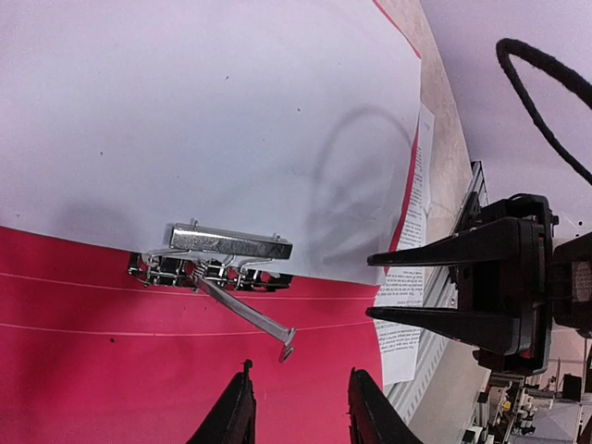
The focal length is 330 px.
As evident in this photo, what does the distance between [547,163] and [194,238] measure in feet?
2.220

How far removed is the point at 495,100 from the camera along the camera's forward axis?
520 millimetres

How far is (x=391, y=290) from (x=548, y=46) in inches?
20.79

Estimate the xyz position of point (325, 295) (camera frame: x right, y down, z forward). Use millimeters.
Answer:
(20, 51, 224)

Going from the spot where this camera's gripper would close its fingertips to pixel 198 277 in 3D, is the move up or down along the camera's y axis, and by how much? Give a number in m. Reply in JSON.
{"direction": "up", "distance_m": 0.026}

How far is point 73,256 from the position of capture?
112mm

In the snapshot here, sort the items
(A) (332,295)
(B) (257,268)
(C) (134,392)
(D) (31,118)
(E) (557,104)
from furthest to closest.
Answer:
(E) (557,104) > (A) (332,295) > (B) (257,268) > (C) (134,392) > (D) (31,118)

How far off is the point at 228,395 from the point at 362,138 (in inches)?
7.75

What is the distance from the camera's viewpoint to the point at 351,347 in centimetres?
24.1

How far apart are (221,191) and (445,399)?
1.617ft

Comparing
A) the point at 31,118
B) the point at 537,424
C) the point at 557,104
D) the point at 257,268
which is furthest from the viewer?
the point at 537,424

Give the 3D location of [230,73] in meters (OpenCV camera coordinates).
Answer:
(-0.035, -0.078, 0.156)

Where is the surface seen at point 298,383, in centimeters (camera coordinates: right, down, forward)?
(0.1, 10.6, 19.8)

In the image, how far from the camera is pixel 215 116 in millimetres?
152

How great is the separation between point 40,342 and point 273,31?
0.201 meters

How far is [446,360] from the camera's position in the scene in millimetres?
423

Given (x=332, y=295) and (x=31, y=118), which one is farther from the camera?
(x=332, y=295)

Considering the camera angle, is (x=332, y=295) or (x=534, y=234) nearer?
(x=534, y=234)

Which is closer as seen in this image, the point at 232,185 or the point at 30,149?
the point at 30,149

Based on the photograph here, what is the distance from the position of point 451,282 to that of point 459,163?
0.197 meters

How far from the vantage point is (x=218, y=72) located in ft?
0.498

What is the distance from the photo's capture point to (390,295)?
293mm

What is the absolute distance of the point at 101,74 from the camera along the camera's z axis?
0.114 m

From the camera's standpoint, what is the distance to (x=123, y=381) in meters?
0.122

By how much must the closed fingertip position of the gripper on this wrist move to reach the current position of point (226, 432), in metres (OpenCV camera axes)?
(-0.017, -0.004, -0.033)

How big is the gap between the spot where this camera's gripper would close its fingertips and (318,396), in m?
0.138

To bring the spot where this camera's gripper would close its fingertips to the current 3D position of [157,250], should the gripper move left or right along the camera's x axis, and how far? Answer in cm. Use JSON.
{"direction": "left", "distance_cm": 6.2}
